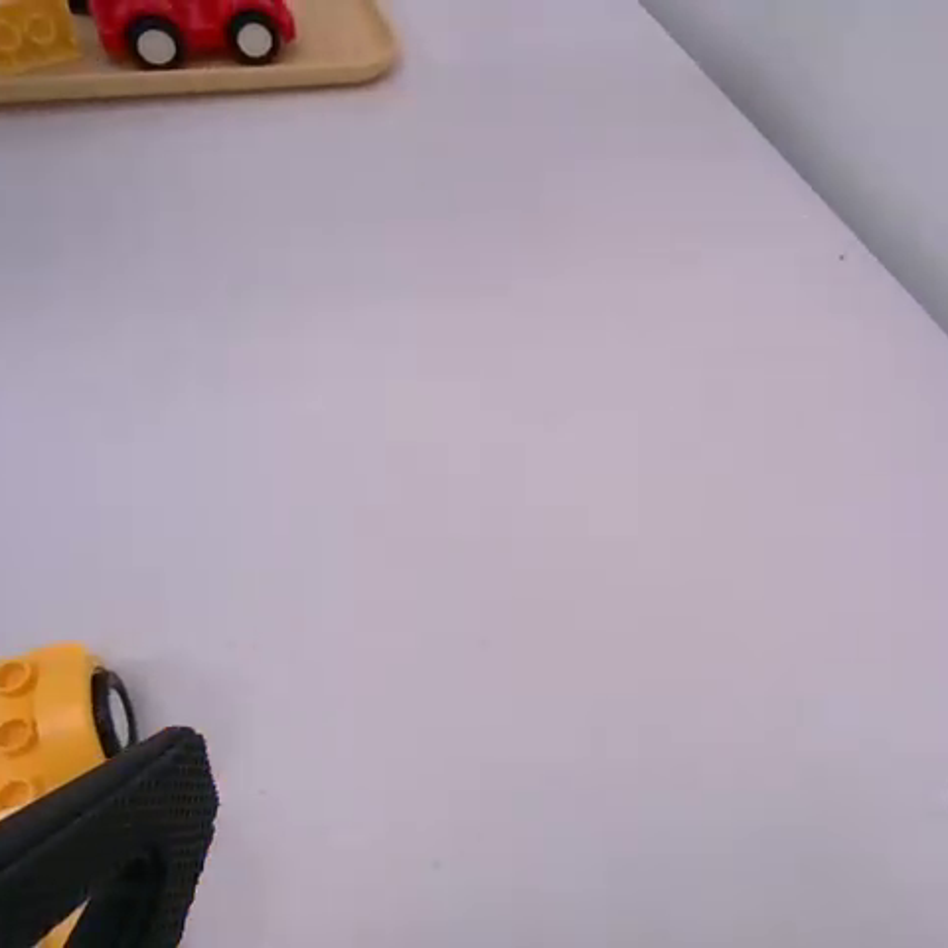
Which side of the fingers is the black-rimmed wheel at pixel (113, 713) on, and how far over? A rough figure will do. Answer: left 13 cm
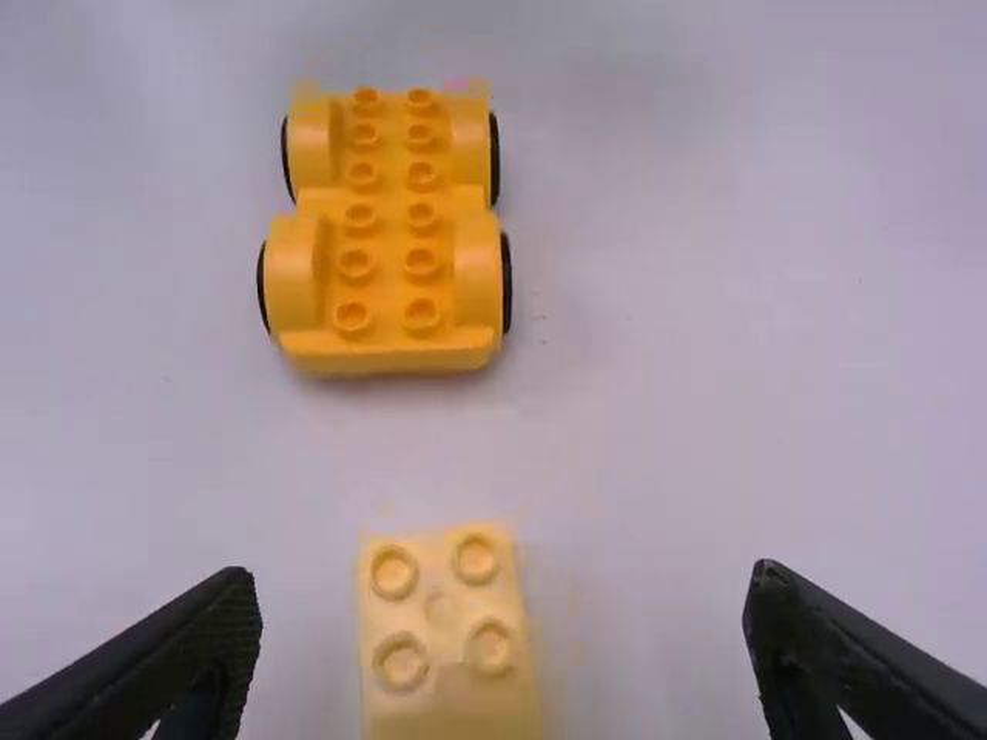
Which side of the fingers is the block at pixel (446, 640) on, and how far over? A rough figure will do. Answer: left 1 cm
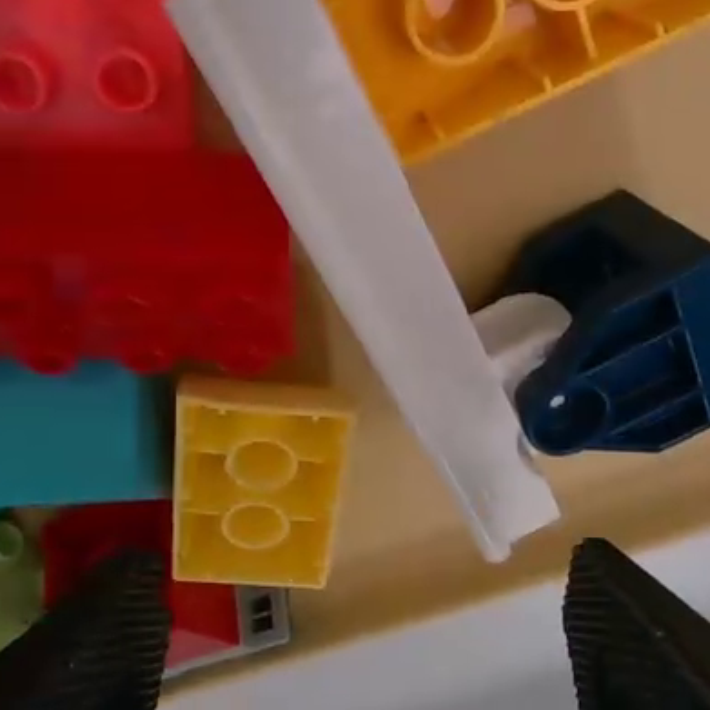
Which side of the fingers is the small yellow block at pixel (260, 483) on, and how far over? A rough figure will do. Answer: left 2 cm
